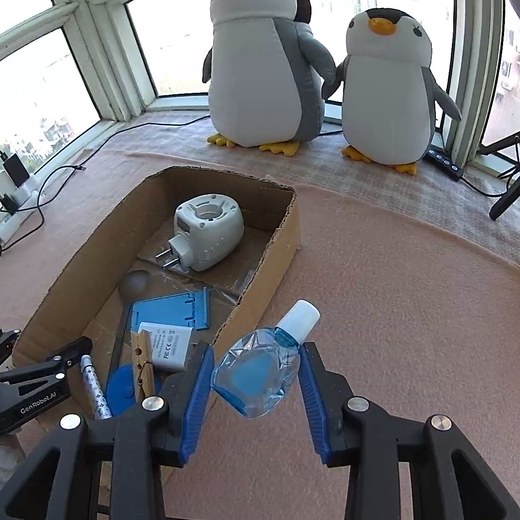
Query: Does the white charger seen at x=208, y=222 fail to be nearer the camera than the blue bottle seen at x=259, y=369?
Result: Yes.
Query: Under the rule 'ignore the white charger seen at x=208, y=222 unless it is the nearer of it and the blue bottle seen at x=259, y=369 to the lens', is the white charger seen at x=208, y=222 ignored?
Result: Yes.
